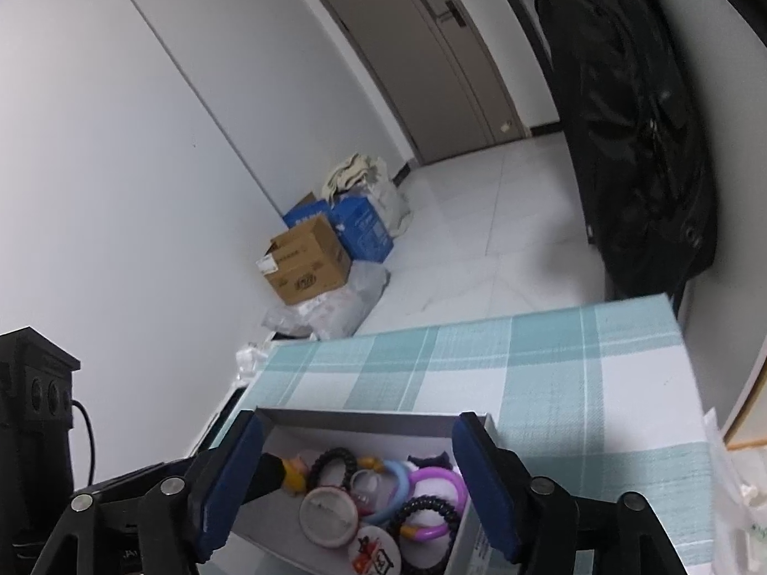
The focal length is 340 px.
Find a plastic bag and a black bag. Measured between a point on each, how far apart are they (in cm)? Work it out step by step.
Plastic bag: at (335, 313), depth ≈ 110.2 cm
Black bag: at (614, 126), depth ≈ 21.7 cm
Gap in the image plane ≈ 36.0 cm
Depth gap = 110.2 - 21.7 = 88.5 cm
Distance = √(gap in the image plane² + depth gap²) = √(36.0² + 88.5²) = 95.5 cm
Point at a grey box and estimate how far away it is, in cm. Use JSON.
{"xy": [267, 522], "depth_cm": 23.0}
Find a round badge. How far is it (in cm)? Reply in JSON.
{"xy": [375, 557], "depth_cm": 16.1}
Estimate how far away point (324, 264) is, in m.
1.129
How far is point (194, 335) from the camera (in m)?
1.024
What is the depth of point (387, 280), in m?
1.314
